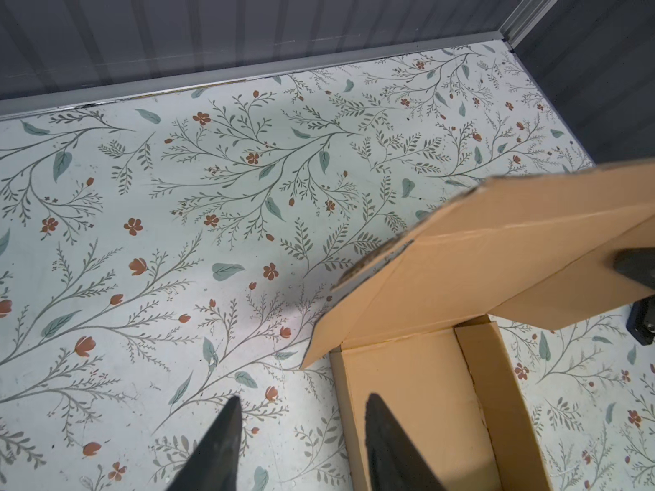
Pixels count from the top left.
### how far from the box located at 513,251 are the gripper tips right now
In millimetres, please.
151 millimetres

